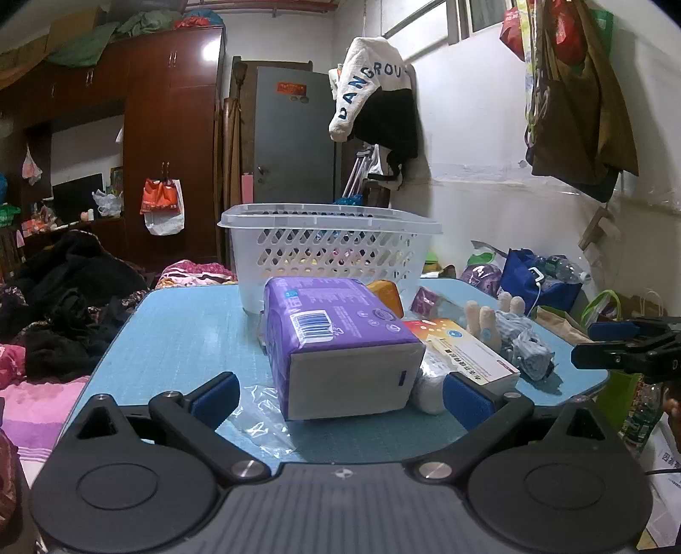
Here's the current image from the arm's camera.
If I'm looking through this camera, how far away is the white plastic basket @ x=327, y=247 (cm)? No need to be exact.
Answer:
38 centimetres or so.
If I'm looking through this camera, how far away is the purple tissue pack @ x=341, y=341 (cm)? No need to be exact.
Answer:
20 centimetres or so.
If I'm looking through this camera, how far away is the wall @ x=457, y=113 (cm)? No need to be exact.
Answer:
113 centimetres or so.
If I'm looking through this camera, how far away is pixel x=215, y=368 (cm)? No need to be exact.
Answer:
29 centimetres or so.
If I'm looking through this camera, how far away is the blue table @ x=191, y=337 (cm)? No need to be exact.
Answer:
34 centimetres or so.
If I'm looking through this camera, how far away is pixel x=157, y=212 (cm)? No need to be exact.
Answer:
211 centimetres or so.
